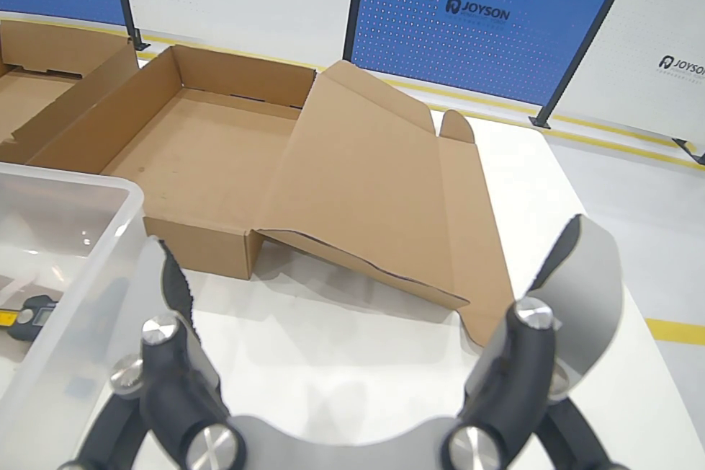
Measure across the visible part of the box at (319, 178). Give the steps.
Actual size ≈ 47.9 cm
Endpoints: (80, 117), (494, 224)
Size in the image = √((494 - 80)² + (224 - 117)²) = 428 px
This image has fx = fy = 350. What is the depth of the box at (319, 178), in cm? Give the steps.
Depth = focal length · actual size / size in the image = 350 · 47.9 / 428 = 39.2 cm
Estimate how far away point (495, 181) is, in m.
0.49
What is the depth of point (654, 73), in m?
2.15
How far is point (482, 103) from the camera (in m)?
2.47
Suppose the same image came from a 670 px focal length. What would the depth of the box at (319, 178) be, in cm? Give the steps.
Depth = focal length · actual size / size in the image = 670 · 47.9 / 428 = 75.0 cm
